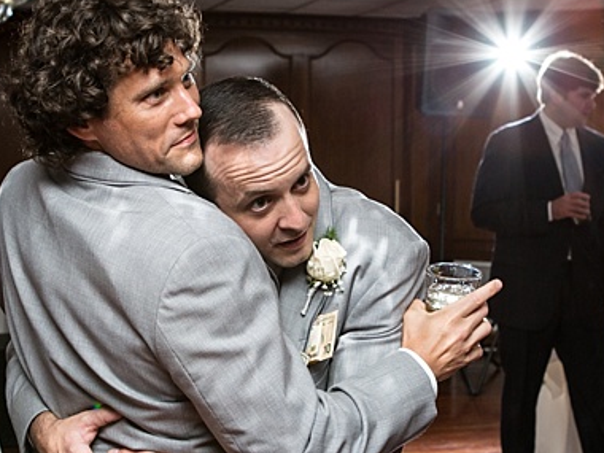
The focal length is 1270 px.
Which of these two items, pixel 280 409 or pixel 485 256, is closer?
pixel 280 409

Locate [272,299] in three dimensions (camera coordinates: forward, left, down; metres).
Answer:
(1.43, 0.03, 0.08)

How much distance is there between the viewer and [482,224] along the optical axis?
15.7ft

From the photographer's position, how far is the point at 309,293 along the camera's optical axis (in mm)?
1589

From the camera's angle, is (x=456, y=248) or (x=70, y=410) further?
(x=456, y=248)

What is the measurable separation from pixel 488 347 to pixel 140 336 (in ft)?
20.6

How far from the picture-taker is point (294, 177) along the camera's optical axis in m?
1.55

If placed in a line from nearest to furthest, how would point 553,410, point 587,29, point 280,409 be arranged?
1. point 280,409
2. point 553,410
3. point 587,29

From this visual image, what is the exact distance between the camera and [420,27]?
999 centimetres

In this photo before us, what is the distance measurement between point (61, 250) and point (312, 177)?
328mm

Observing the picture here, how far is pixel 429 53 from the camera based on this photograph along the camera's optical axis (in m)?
9.86

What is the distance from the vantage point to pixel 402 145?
10209 millimetres

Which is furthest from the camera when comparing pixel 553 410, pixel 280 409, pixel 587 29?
pixel 587 29

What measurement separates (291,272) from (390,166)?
8621mm

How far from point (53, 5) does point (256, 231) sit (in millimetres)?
368

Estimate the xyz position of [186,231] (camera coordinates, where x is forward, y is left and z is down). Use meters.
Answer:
(1.40, 0.13, 0.01)

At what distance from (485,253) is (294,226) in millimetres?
8597

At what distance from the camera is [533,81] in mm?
9922

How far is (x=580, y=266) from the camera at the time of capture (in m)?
4.73

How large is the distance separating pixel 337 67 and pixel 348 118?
1.35ft

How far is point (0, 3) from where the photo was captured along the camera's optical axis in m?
6.28

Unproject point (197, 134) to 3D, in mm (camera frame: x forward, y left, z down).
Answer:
(1566, 128, -113)
